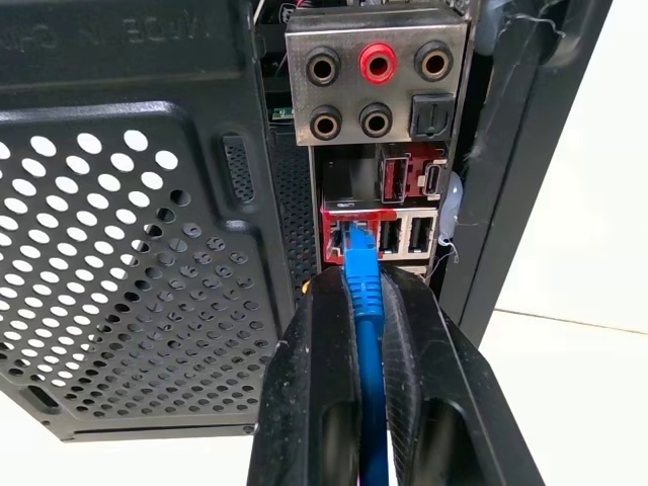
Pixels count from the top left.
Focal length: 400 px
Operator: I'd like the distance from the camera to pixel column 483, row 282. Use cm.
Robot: 13.5 cm
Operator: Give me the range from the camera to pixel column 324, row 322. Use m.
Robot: 0.071 m
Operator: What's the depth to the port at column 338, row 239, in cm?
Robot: 11.7 cm
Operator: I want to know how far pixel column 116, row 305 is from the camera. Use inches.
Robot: 5.2 in
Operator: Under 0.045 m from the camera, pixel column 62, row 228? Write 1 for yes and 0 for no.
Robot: 0
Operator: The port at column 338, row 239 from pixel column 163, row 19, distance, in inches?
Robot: 2.7 in
